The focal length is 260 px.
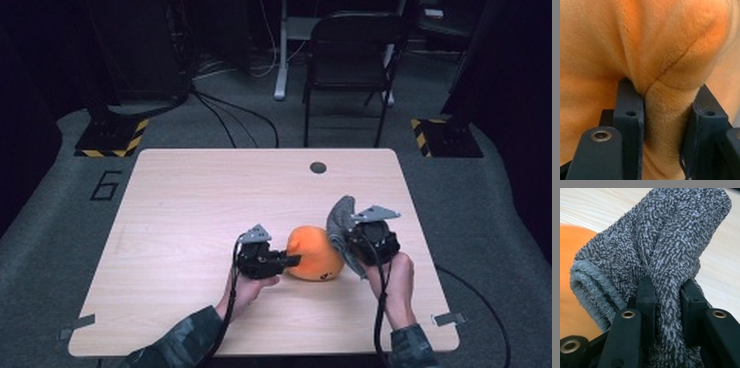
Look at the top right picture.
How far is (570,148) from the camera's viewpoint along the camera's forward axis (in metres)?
0.113

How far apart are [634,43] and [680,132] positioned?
0.034 metres

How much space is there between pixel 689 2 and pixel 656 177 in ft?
0.212

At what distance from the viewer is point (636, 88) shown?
0.297ft

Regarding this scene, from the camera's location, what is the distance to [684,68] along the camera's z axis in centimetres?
7.8

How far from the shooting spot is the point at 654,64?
0.264ft

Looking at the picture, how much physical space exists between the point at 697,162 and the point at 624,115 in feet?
0.090

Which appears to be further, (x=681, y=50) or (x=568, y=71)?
(x=568, y=71)

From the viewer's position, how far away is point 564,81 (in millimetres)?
97

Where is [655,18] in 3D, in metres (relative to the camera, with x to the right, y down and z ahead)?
(0.001, -0.021, 0.075)

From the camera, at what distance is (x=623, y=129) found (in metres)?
0.078

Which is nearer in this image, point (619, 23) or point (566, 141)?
point (619, 23)

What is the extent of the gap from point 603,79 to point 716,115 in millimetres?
44

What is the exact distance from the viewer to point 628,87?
0.311 feet

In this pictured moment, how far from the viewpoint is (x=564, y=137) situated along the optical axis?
0.111 m

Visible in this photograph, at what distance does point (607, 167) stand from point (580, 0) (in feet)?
0.207

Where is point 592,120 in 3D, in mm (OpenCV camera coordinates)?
(-24, 12, 105)

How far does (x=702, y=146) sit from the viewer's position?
0.263ft

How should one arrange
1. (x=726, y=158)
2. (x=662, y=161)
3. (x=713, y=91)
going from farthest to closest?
(x=713, y=91)
(x=662, y=161)
(x=726, y=158)

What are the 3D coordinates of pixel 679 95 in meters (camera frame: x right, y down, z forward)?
(0.009, 0.002, 0.085)

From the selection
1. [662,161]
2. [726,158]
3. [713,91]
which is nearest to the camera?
[726,158]

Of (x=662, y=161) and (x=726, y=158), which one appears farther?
(x=662, y=161)
